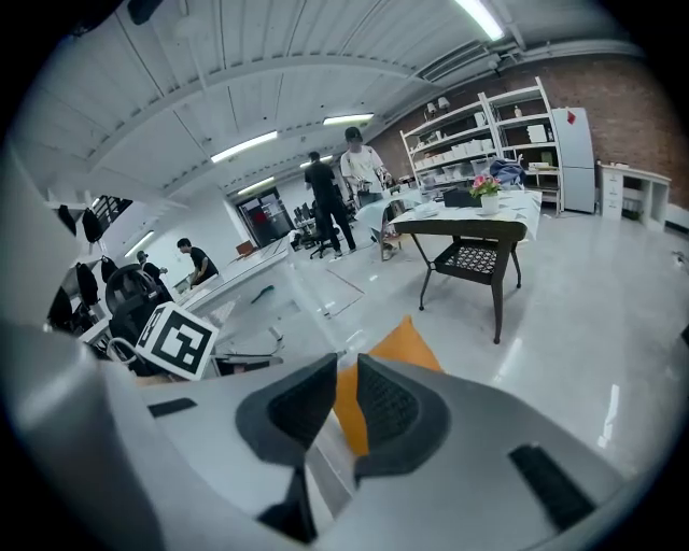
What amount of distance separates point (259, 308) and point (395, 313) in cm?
93.1

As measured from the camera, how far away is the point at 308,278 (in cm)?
257.5

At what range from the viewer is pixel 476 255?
861 mm

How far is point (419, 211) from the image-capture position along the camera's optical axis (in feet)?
2.399

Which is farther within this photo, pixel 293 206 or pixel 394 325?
pixel 293 206

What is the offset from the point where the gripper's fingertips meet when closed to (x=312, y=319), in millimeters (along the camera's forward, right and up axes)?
(580, -145, -137)

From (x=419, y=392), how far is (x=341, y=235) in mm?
4155

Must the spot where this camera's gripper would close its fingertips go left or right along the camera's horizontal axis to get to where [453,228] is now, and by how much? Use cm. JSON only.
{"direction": "right", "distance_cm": 43.6}

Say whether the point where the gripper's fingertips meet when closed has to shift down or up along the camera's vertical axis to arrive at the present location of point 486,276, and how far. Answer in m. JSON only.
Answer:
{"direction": "up", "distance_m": 0.050}

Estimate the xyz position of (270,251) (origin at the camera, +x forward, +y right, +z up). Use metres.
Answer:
(0.718, -0.361, 0.114)

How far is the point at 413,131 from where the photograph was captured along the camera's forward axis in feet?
9.177

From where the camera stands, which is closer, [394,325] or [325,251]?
[394,325]

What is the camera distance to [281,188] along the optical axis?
5132mm

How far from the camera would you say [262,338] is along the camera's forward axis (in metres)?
1.560

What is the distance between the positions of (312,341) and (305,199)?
221.30 inches

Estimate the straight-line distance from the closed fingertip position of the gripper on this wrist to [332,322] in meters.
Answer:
1.350

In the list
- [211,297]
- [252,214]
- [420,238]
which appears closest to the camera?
[211,297]

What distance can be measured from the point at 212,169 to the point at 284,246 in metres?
4.242

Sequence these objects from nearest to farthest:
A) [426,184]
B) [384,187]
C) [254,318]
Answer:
[254,318]
[384,187]
[426,184]

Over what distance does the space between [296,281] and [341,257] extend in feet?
7.304

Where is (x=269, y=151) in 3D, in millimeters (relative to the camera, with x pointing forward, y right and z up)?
(3470, -2078, 3320)

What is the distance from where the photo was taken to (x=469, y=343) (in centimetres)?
74.0

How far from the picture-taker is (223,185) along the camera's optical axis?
387.5 centimetres

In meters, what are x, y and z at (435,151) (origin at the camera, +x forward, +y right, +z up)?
(2.943, 2.028, 2.875)

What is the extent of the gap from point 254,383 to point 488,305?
1.285 meters

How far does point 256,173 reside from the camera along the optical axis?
440.2cm
